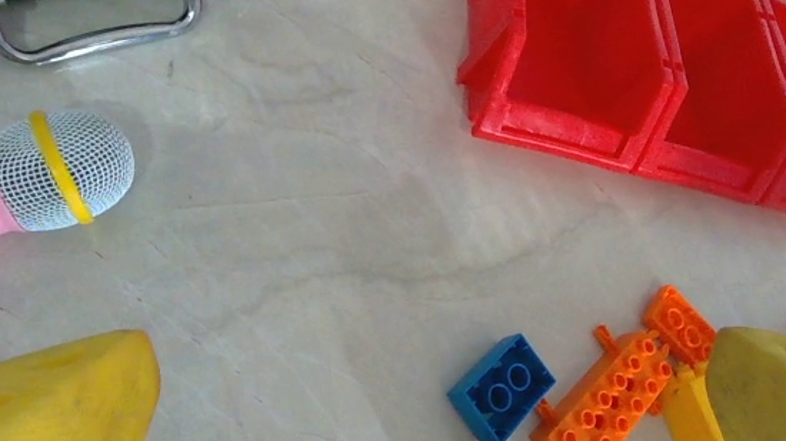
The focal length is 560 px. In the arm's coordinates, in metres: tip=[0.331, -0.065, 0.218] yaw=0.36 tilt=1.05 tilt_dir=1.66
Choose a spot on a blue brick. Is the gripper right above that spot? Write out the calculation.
Blue brick: pixel (502, 388)
Spot straight below the gripper: (240, 434)
Gap right in the image ≈ 0.124 m
Gap up in the image ≈ 0.023 m
Image right, in the arm's axes = (cos(yaw), sin(yaw)) = (cos(0.36), sin(0.36)) = (0.936, 0.352)
Image up, in the arm's axes = (-sin(yaw), cos(yaw)) = (-0.352, 0.936)
Move = gap right × image right + gap up × image up = 0.124 × (0.936, 0.352) + 0.023 × (-0.352, 0.936) = (0.108, 0.065) m
Target = tip + move = (0.331, -0.065) + (0.108, 0.065) = (0.439, 0.000) m
Length of the move = √(0.108² + 0.065²) = 0.126 m
Lined up (within 0.02 m)? 0.126 ≥ 0.02, so no
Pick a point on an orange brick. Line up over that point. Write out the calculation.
Orange brick: pixel (683, 328)
Spot straight below the gripper: (240, 434)
Gap right in the image ≈ 0.266 m
Gap up in the image ≈ 0.066 m
Image right, in the arm's axes = (cos(yaw), sin(yaw)) = (cos(0.36), sin(0.36)) = (0.936, 0.352)
Image up, in the arm's axes = (-sin(yaw), cos(yaw)) = (-0.352, 0.936)
Move = gap right × image right + gap up × image up = 0.266 × (0.936, 0.352) + 0.066 × (-0.352, 0.936) = (0.226, 0.155) m
Target = tip + move = (0.331, -0.065) + (0.226, 0.155) = (0.557, 0.090) m
Length of the move = √(0.226² + 0.155²) = 0.274 m
Lined up to begin with (within 0.02 m)? 0.274 ≥ 0.02, so no
